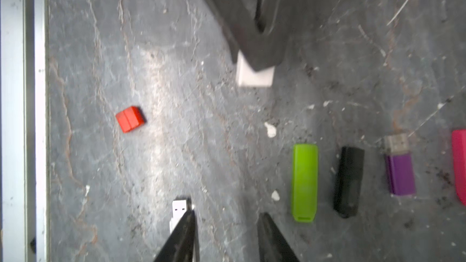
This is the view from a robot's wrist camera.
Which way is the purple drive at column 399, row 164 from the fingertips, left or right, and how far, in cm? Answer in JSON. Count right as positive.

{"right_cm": 13.5}

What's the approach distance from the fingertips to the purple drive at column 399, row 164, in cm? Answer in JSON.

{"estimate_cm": 5.3}

